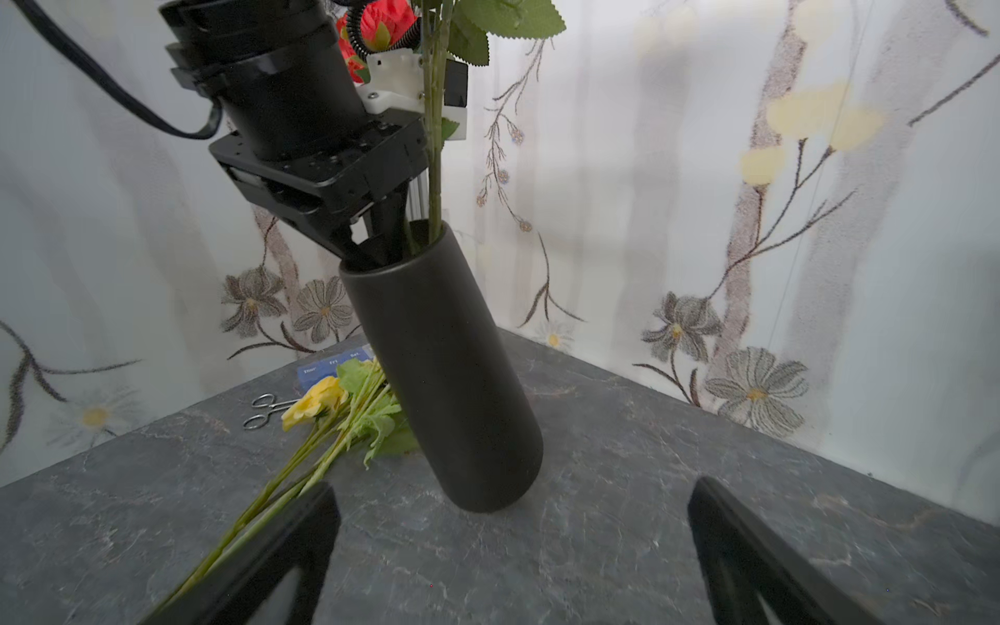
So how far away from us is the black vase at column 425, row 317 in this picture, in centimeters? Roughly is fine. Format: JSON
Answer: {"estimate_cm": 21}
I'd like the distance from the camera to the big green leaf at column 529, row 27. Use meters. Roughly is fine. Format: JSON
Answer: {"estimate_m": 0.24}
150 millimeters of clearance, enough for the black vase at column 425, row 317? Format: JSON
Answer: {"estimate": true}
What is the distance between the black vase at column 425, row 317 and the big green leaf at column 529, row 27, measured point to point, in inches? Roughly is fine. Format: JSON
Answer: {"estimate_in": 8}
